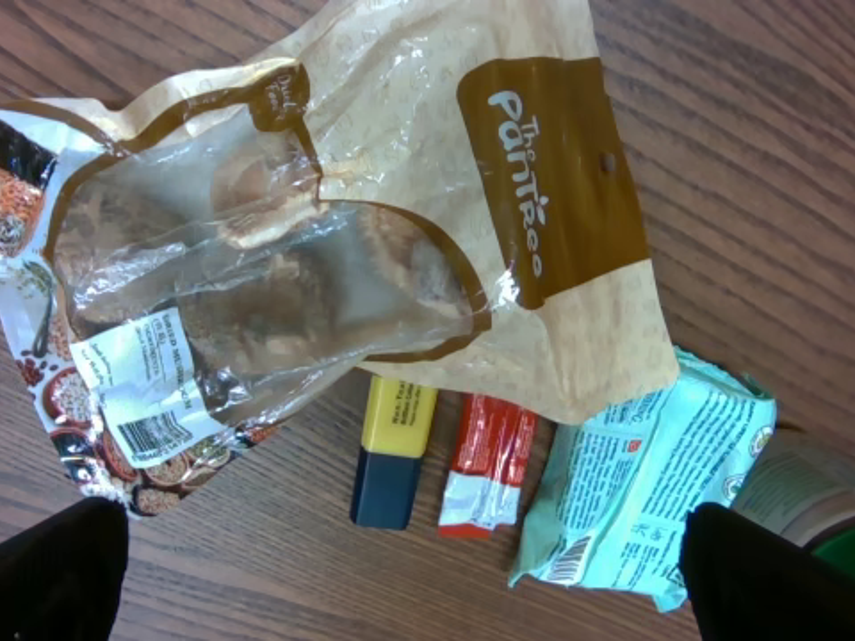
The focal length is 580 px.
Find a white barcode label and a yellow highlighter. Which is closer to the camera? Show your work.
White barcode label: pixel (565, 567), depth ≈ 23.4 cm
Yellow highlighter: pixel (399, 408), depth ≈ 21.3 cm
Comparison: 21.3 < 23.4
Answer: yellow highlighter
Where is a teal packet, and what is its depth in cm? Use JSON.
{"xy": [659, 456], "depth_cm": 21.2}
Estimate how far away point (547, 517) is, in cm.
23.2
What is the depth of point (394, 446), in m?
0.217
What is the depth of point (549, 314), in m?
0.171
